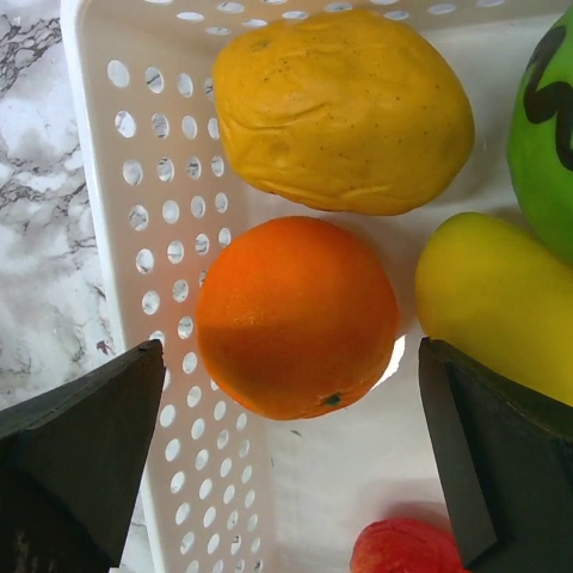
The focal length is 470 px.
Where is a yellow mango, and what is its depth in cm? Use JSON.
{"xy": [346, 116], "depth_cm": 12.9}
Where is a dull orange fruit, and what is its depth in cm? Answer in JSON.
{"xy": [299, 309], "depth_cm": 14.4}
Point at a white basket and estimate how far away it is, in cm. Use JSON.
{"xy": [248, 494], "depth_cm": 23.7}
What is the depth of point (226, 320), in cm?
15.0
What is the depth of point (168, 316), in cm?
17.2
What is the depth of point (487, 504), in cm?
9.2
